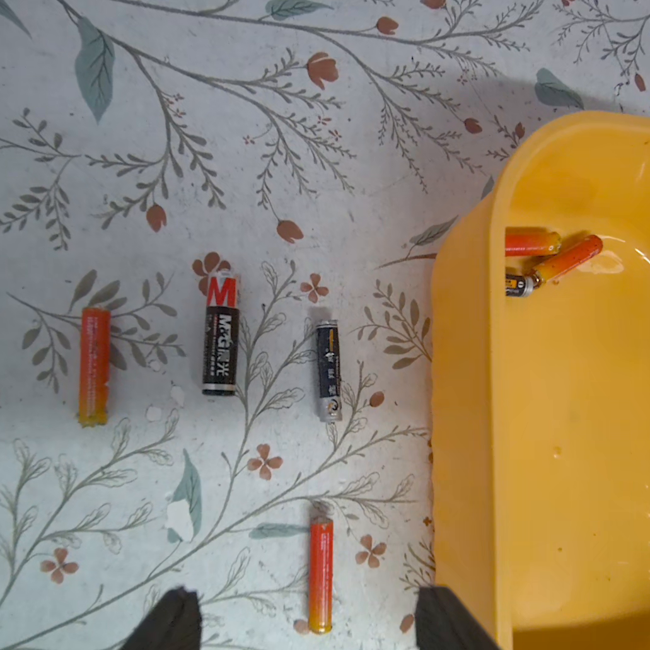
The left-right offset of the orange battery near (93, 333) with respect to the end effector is 8.8 cm to the left.
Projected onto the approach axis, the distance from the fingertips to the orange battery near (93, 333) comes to 9.1 cm.
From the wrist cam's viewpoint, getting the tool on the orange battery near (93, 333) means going up.
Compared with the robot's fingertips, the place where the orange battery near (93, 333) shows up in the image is higher.
